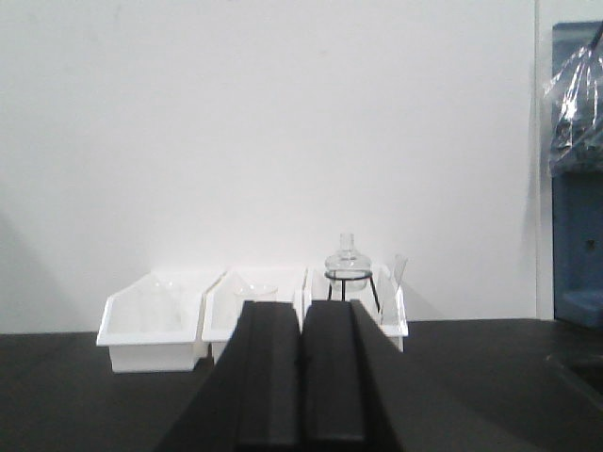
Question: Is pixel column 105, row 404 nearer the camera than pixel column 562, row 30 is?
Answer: yep

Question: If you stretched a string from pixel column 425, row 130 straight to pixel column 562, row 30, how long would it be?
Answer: approximately 29.3 cm

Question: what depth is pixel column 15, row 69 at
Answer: approximately 92.1 cm

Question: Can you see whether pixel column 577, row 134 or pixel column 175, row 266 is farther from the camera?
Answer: pixel column 175, row 266

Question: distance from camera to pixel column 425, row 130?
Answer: approximately 89.3 cm

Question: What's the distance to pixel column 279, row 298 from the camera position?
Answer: approximately 86.9 cm

